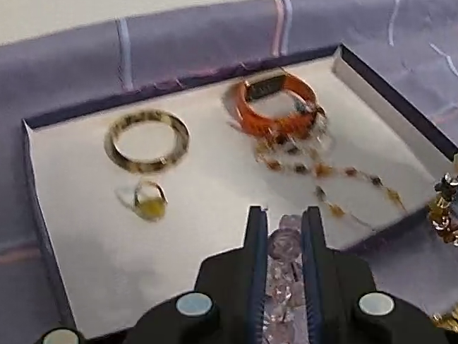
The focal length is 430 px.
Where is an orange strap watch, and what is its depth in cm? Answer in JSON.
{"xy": [296, 124], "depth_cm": 34.4}
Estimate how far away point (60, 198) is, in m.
0.267
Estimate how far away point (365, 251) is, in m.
0.265
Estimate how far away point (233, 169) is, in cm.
31.6
